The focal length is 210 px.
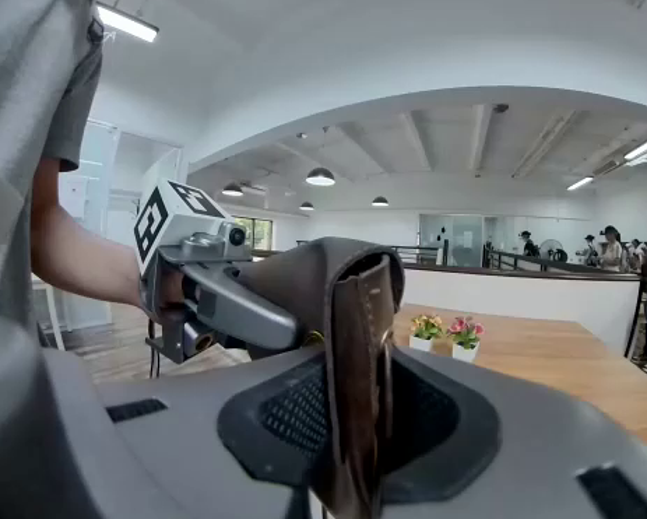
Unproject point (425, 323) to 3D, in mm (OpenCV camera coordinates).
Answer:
(314, 211, 608)

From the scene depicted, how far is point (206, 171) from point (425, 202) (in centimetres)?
595.1

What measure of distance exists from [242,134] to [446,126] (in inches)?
150.83

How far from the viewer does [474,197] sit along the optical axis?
4.768 meters

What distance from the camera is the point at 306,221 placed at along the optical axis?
6.960 metres

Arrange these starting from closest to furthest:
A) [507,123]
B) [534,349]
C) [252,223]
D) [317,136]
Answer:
1. [534,349]
2. [507,123]
3. [317,136]
4. [252,223]

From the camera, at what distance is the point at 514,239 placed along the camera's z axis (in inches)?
171.72

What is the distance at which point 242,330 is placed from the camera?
5.81 inches

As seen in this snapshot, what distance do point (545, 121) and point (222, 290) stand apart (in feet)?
15.825

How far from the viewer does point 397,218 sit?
5721mm

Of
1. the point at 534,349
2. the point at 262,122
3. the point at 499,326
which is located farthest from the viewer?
the point at 262,122

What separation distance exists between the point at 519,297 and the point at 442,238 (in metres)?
5.399

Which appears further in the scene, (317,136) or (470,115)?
(317,136)

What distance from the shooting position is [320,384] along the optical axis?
0.086 meters

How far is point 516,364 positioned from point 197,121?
13.200 ft

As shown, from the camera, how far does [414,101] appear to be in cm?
117.5

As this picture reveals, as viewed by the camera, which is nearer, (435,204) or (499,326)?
(499,326)

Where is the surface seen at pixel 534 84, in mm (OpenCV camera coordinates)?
(1244, -1085, 627)

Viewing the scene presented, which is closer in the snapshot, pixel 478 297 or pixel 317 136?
pixel 478 297

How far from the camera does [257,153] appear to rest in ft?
15.584

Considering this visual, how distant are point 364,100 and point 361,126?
2.906m

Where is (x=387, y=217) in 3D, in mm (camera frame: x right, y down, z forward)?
(1847, -1220, 5855)

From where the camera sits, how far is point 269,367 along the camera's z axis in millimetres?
82
